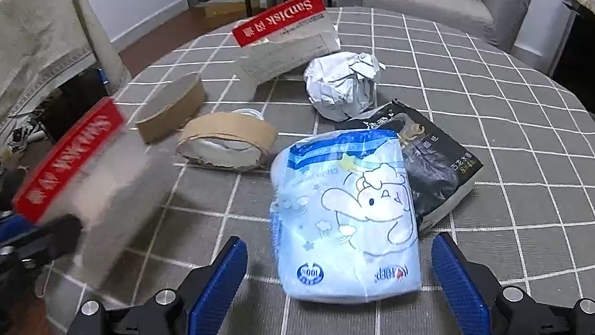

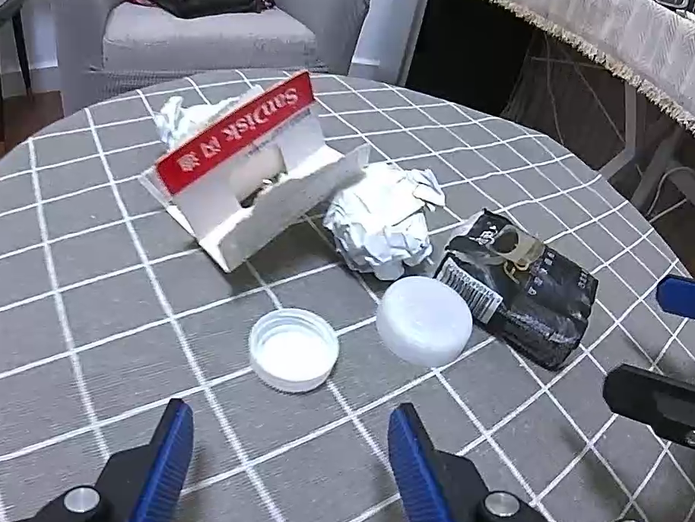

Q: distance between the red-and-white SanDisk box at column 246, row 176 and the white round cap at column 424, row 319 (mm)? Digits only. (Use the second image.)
93
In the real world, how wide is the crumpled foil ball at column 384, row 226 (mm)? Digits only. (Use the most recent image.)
42
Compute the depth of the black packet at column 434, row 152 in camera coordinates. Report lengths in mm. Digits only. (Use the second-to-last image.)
145
